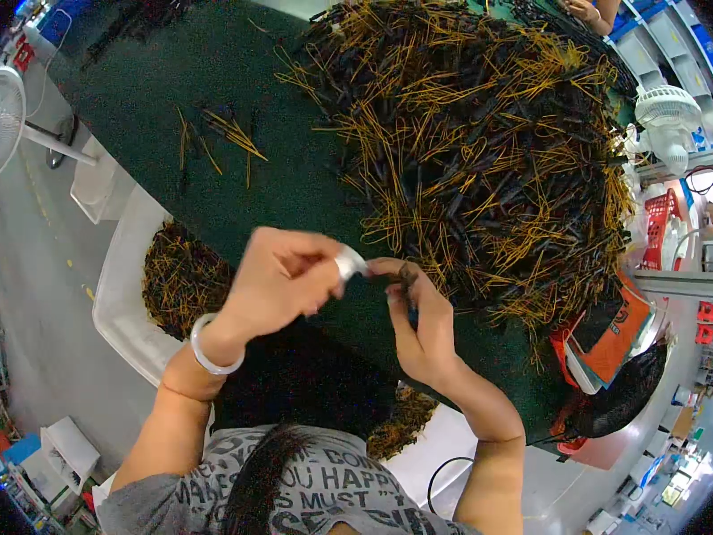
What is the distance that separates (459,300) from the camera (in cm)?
35.7

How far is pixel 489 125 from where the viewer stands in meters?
0.24

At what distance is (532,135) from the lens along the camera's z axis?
0.22m

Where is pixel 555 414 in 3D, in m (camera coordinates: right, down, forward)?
(0.377, 0.284, 0.361)

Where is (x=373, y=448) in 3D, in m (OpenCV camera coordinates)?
(0.078, 0.865, 1.097)

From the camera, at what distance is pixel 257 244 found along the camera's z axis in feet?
0.65

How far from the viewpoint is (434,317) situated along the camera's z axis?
0.23m

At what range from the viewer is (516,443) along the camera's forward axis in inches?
10.55

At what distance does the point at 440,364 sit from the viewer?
242 millimetres

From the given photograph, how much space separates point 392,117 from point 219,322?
306mm

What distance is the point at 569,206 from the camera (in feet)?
0.78

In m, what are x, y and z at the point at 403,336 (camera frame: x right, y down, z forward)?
(0.042, 0.063, 0.242)

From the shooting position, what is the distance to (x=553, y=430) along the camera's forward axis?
359mm
